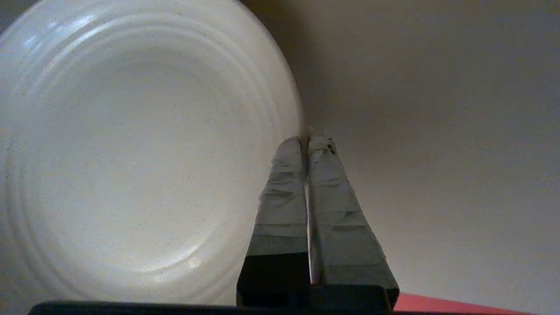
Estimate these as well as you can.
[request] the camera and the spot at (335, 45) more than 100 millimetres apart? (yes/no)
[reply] yes
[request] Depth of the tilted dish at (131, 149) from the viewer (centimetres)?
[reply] 17.0 centimetres
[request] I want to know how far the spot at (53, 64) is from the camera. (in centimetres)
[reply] 16.9 centimetres
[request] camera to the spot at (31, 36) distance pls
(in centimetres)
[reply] 16.3 centimetres
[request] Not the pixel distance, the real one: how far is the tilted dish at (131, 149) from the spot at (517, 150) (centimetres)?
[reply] 20.5 centimetres
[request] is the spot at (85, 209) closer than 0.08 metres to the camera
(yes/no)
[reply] no
